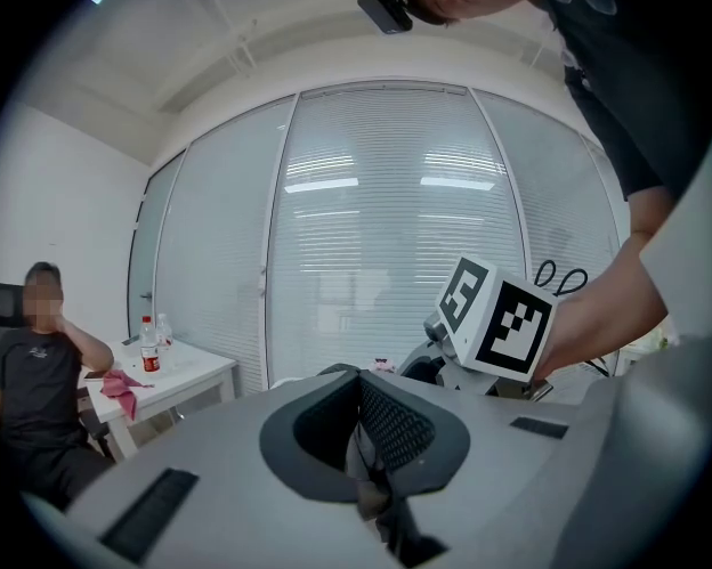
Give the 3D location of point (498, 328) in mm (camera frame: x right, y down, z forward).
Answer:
(88, 27, 87)

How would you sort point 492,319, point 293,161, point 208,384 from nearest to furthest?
point 492,319 → point 208,384 → point 293,161

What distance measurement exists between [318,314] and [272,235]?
1.330 ft

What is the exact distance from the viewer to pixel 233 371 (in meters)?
0.69

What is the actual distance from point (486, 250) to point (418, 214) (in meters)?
0.31

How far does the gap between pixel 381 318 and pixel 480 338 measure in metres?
0.55

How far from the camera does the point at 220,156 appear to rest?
0.81 metres

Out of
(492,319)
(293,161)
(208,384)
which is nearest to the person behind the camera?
(492,319)

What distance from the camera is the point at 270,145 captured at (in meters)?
0.74

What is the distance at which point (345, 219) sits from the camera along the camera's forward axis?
2.180 ft

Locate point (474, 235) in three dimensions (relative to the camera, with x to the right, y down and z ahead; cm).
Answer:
(46.1, -19.3, 58.3)

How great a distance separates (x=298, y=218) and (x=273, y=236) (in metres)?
0.14

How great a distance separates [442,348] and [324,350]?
1.903 feet

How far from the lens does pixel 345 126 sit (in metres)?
0.70

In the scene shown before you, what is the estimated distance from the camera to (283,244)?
69.6 cm

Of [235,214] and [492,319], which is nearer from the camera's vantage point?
[492,319]

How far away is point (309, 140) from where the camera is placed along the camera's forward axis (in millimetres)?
720

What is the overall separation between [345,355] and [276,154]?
3.331 ft

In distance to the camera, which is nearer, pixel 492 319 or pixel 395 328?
pixel 492 319

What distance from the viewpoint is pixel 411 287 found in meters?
0.61

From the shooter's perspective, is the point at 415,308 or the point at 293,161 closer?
the point at 415,308

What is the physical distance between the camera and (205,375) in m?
0.51

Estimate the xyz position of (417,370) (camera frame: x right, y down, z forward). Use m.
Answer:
(0.075, 0.105, 0.192)
